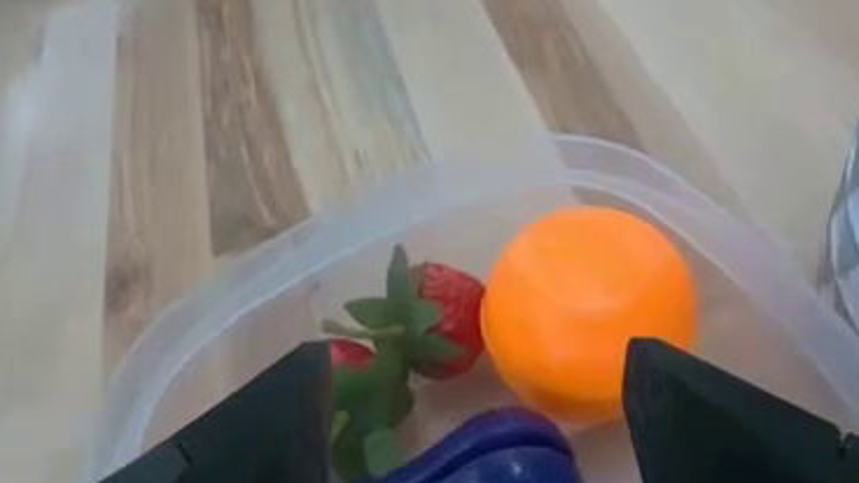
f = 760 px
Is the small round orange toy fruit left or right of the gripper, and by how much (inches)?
Estimate: 1.2 inches right.

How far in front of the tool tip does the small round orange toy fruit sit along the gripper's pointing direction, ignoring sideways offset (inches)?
2.2 inches or so.

